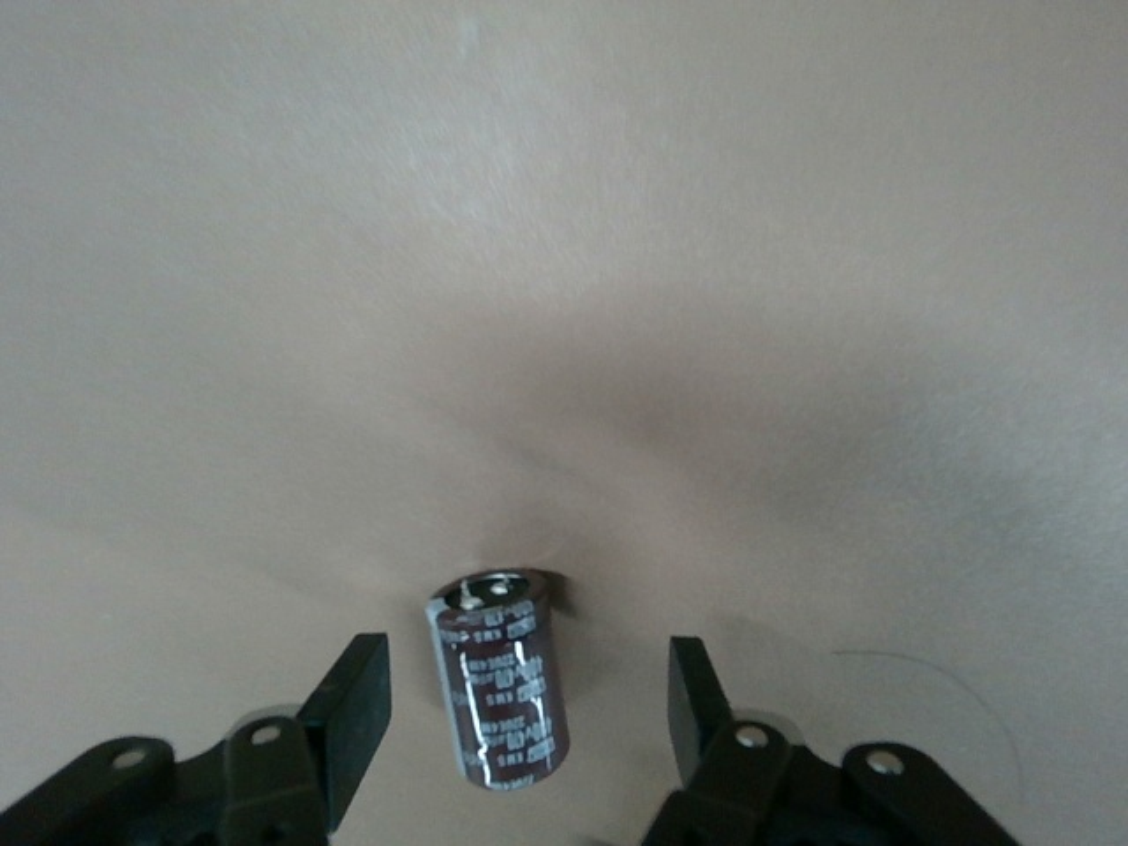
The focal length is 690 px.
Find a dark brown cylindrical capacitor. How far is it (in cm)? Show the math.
Pixel: (490, 626)
Edge pixels: (483, 573), (513, 788)
Size in the image = sqrt((513 - 483)^2 + (788 - 573)^2) = 217 px
Real size: about 5.2 cm
Distance = focal length * real size / size in the image = 690 * 5.2 / 217 = 16.5 cm
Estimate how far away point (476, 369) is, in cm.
17.6
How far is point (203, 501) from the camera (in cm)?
19.1
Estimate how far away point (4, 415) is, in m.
0.19
